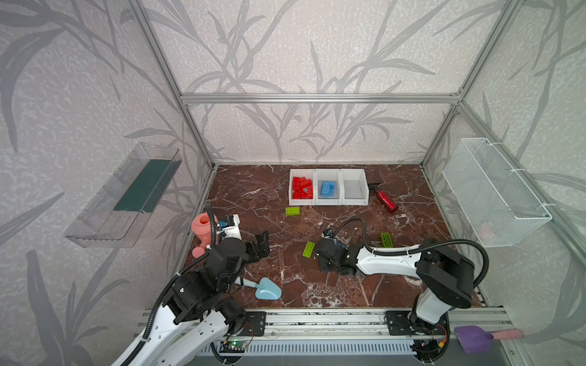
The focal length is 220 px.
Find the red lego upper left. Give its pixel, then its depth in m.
(303, 190), 1.093 m
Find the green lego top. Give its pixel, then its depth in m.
(289, 211), 1.018 m
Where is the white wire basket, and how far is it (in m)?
(490, 205), 0.809 m
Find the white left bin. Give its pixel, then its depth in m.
(306, 173), 1.106 m
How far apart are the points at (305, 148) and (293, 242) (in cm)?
50.6
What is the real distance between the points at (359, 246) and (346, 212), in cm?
40.6
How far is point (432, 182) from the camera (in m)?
1.204
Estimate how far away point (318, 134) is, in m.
1.134
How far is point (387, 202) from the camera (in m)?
1.038
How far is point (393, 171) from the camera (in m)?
1.202
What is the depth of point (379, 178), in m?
1.169
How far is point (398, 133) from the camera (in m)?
1.135
